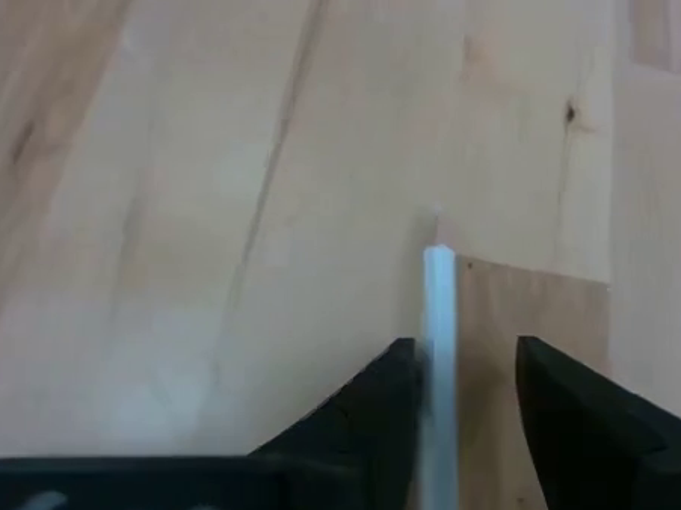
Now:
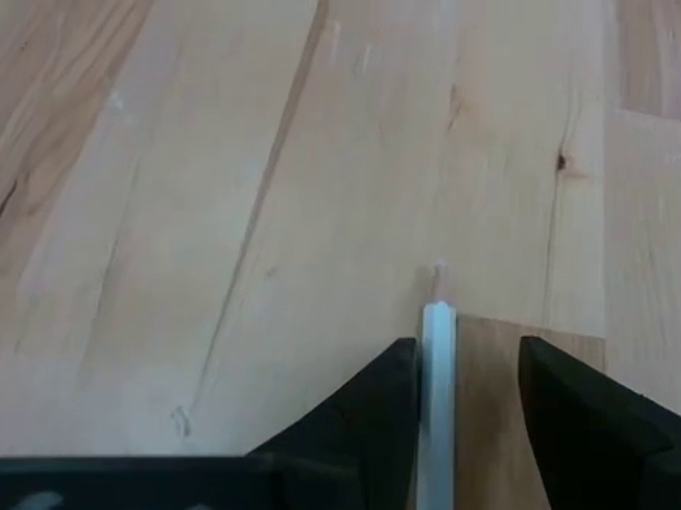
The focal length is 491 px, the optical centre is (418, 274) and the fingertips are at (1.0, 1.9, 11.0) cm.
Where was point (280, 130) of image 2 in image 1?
[294, 81]
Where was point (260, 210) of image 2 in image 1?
[277, 161]
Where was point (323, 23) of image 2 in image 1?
out of view
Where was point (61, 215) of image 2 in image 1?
[79, 156]
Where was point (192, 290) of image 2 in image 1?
[210, 239]
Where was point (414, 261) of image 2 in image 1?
[424, 210]
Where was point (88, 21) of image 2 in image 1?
out of view
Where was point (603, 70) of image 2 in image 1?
[614, 25]
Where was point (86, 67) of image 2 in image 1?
[96, 2]
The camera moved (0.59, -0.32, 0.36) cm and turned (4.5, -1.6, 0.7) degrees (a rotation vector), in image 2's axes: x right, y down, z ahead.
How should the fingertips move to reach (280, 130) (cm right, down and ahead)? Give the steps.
Same point in image 1: (294, 81)
Lens distortion: small
With the camera's turn undone = (294, 81) rotated by (-4.5, 1.6, -0.7) degrees = (310, 127)
Disparity in x = 310 - 280 = 30 px
Pixels from centre = 310 - 418 = -108 px
Depth = (focal length * move right - pixels from centre * move ahead) / disparity = (491 * 0.59 - (-108) * 0.36) / 30 = (289.69 - (-38.88)) / 30 = 328.57 / 30 = 11.0 cm
Right of the camera = (x - centre x) * depth / focal length = (280 - 418) * 11.0 / 491 = -3.1 cm
Down from the camera = (y - centre y) * depth / focal length = (130 - 274) * 11.0 / 491 = -3.2 cm
Offset = (right, down, depth) - fingertips = (-3.1, -3.2, 11.0) - (1.0, 1.9, 11.0) = (-4.1, -5.1, 0.0) cm
Between the fingers? no
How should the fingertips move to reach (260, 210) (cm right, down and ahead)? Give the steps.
Same point in image 1: (277, 161)
Lens distortion: small
With the camera's turn undone = (277, 161) rotated by (-4.5, 1.6, -0.7) degrees = (293, 203)
Disparity in x = 293 - 260 = 33 px
Pixels from centre = 293 - 418 = -125 px
Depth = (focal length * move right - pixels from centre * move ahead) / disparity = (491 * 0.59 - (-125) * 0.36) / 33 = (289.69 - (-45)) / 33 = 334.69 / 33 = 10.1 cm
Right of the camera = (x - centre x) * depth / focal length = (260 - 418) * 10.1 / 491 = -3.3 cm
Down from the camera = (y - centre y) * depth / focal length = (210 - 274) * 10.1 / 491 = -1.3 cm
Offset = (right, down, depth) - fingertips = (-3.3, -1.3, 10.1) - (1.0, 1.9, 11.0) = (-4.3, -3.2, -0.9) cm
Between the fingers? no
